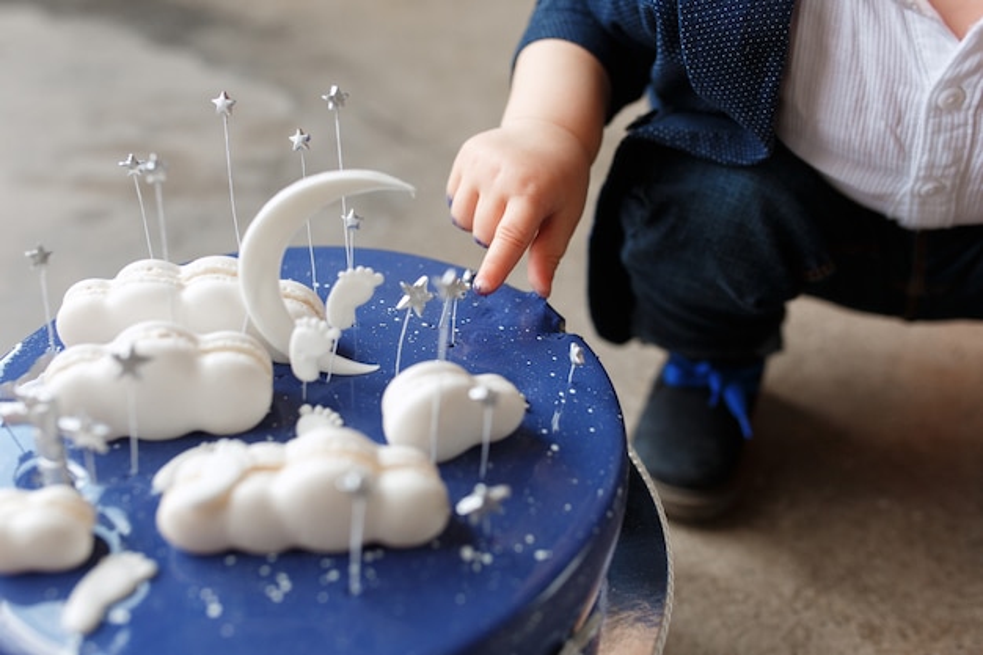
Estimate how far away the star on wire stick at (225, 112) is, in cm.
63.8
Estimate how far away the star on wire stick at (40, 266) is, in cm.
56.4
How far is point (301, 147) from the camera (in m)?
0.639
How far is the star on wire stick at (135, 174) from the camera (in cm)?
61.5
